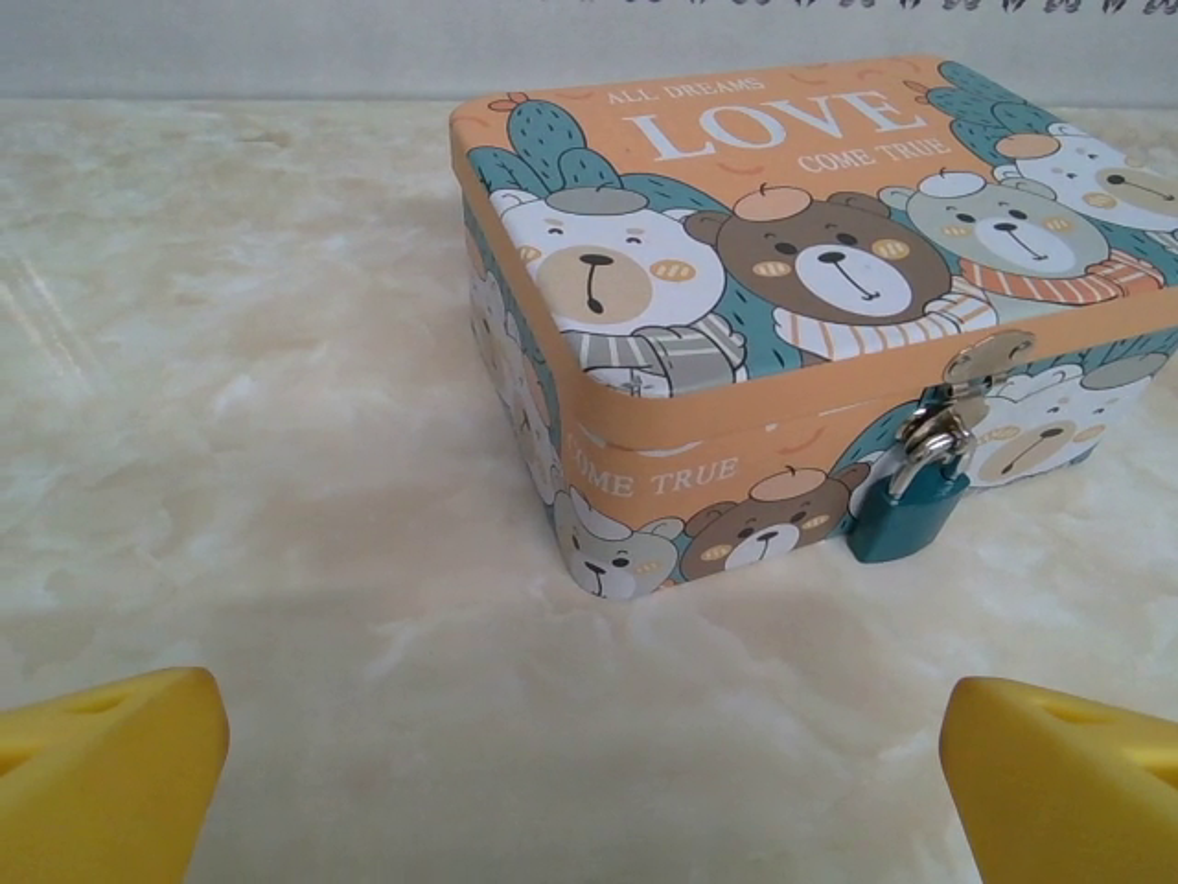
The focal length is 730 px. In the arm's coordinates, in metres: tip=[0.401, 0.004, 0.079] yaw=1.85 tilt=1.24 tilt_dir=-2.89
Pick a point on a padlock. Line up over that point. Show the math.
Padlock: at (906, 514)
Where the gripper would land: (561, 861)
Offset right in the image: about 0.083 m
Offset up in the image: about 0.072 m
Image right, in the arm's axes = (cos(yaw), sin(yaw)) = (cos(1.85), sin(1.85)) = (-0.276, 0.961)
Image up, in the arm's axes = (-sin(yaw), cos(yaw)) = (-0.961, -0.276)
Move = offset right * image right + offset up * image up = 0.083 * (-0.276, 0.961) + 0.072 * (-0.961, -0.276) = (-0.092, 0.060) m
New position = tip + move = (0.401, 0.004) + (-0.092, 0.060) = (0.309, 0.064) m
Distance to move = sqrt((-0.092)^2 + 0.060^2) = 0.110 m
Already lined up (within 0.02 m)? 0.110 >= 0.02, so no
